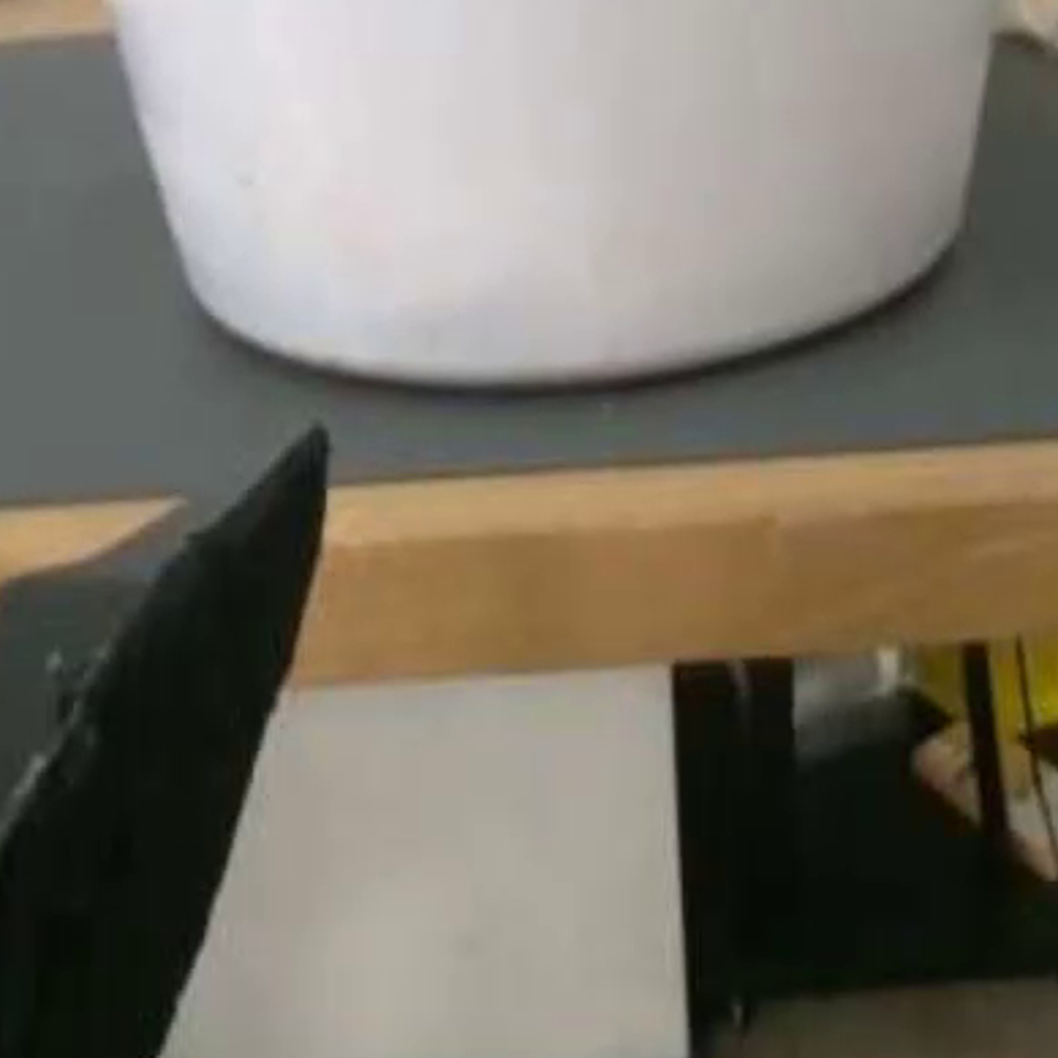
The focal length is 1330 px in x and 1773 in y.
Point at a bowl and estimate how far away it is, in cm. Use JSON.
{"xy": [553, 23], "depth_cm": 23.8}
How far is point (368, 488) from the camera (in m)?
0.255
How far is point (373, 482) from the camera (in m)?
0.255
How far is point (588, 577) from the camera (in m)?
0.245
